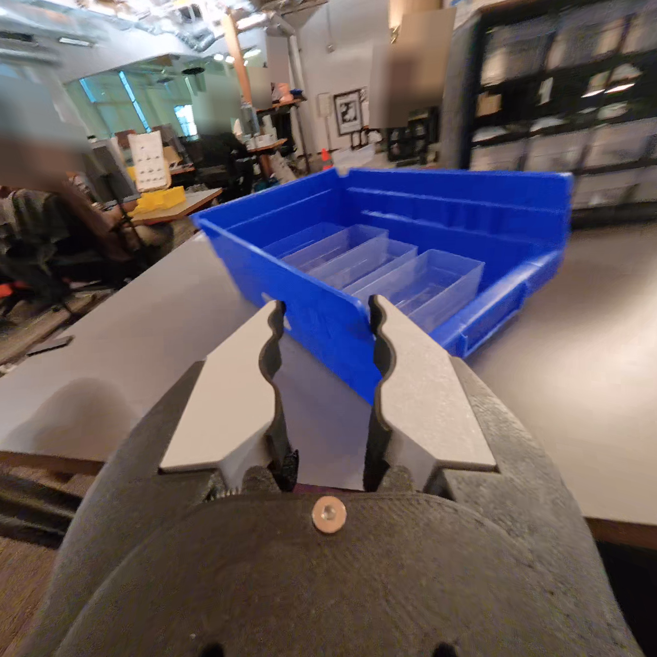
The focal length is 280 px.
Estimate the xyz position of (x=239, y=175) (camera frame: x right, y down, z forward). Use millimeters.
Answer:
(-1217, -2103, 3778)

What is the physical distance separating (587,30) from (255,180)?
4890mm

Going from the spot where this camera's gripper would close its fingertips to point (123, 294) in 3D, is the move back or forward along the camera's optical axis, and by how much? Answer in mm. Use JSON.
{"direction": "forward", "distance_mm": 277}

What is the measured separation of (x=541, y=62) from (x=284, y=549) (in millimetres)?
419

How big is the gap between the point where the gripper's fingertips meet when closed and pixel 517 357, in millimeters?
159

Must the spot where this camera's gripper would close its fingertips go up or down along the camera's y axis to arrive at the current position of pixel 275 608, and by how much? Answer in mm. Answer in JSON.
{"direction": "down", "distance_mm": 57}

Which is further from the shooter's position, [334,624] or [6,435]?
[6,435]

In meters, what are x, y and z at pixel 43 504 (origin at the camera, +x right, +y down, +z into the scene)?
(-0.184, 0.114, 0.179)

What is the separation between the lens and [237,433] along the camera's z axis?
69 millimetres

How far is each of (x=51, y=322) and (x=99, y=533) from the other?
11.106ft

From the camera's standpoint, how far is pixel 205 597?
0.135ft

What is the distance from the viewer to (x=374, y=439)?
3.11 inches

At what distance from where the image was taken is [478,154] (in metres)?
0.31

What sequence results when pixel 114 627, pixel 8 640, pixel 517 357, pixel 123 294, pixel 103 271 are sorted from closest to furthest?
pixel 114 627
pixel 517 357
pixel 123 294
pixel 8 640
pixel 103 271

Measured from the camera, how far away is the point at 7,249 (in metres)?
1.50

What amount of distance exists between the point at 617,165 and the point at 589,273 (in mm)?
140

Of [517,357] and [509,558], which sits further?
[517,357]

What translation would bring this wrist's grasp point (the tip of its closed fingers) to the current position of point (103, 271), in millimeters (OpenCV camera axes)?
(-1553, -380, 1750)

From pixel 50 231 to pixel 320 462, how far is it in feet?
6.83

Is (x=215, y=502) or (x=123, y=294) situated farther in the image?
(x=123, y=294)

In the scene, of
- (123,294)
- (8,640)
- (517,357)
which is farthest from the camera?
(8,640)

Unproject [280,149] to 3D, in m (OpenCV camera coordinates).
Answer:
(-0.821, -3.076, 4.742)

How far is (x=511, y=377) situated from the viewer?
0.646ft

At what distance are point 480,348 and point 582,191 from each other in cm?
26.8

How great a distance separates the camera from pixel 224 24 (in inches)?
191.06

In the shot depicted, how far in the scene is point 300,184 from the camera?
35.8 cm

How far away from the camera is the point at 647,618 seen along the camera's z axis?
12.0 centimetres
